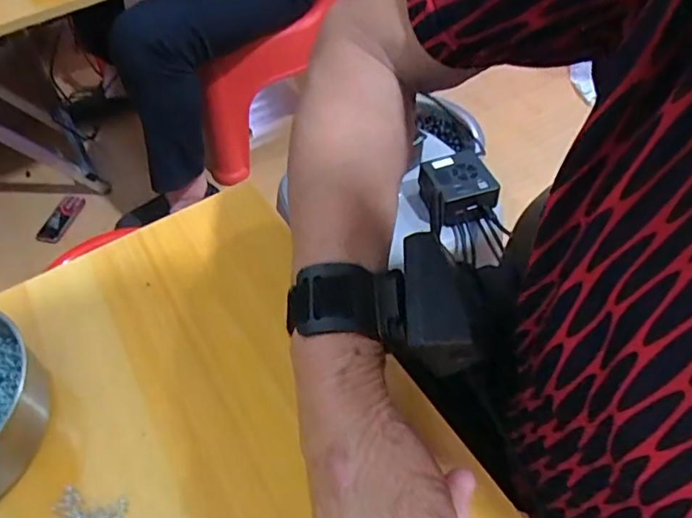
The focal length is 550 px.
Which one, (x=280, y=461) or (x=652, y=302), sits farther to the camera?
(x=280, y=461)

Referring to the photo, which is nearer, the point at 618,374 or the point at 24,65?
the point at 618,374

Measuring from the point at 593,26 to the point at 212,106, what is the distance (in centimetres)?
92.1

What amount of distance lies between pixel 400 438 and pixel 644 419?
11.4cm

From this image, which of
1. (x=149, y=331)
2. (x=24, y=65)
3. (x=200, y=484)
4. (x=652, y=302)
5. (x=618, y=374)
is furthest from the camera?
(x=24, y=65)

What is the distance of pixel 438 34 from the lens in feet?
0.931

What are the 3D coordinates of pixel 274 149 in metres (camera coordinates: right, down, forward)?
(-0.187, -0.281, 1.374)

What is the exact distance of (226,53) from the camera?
40.09 inches

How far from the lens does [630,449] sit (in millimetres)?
286

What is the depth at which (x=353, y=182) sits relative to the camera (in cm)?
29.2

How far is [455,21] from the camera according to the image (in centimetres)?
27.5

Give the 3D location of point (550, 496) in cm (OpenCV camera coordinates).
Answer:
(12.5, 14.8, 36.7)

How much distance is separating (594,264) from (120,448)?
0.290 m

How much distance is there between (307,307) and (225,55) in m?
0.879

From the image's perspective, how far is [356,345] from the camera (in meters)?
0.267

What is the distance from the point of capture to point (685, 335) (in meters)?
0.243

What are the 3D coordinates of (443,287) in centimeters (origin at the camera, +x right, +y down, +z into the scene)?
(4.6, 1.3, 27.6)

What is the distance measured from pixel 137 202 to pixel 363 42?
107.9cm

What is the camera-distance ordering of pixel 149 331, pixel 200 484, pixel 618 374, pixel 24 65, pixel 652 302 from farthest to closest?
pixel 24 65
pixel 149 331
pixel 200 484
pixel 618 374
pixel 652 302

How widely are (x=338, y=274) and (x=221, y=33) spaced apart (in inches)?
33.05

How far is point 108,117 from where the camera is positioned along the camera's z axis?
4.473ft

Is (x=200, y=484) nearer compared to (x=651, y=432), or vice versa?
(x=651, y=432)

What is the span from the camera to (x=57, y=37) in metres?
1.156
